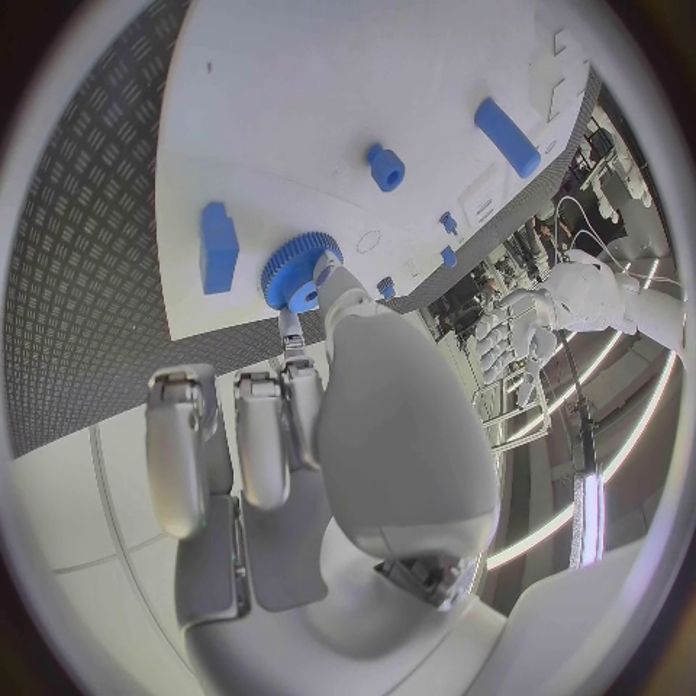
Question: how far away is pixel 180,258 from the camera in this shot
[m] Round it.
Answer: About 0.07 metres.

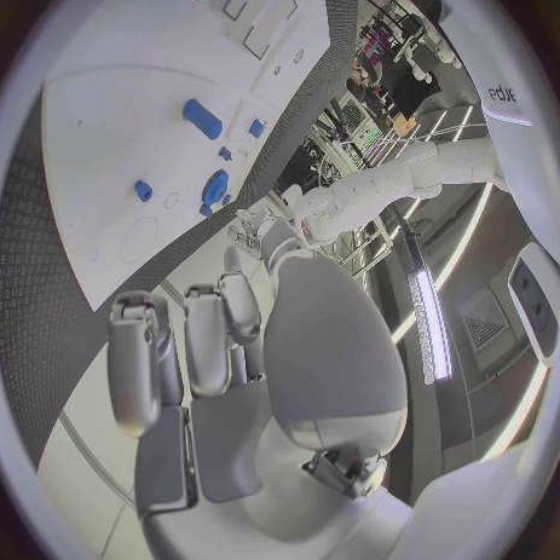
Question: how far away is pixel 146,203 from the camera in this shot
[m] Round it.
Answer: About 0.15 metres.

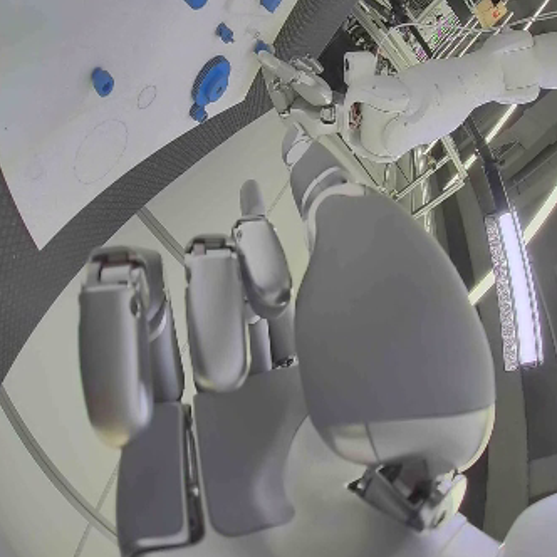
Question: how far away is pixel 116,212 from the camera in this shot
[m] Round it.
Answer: About 0.29 metres.

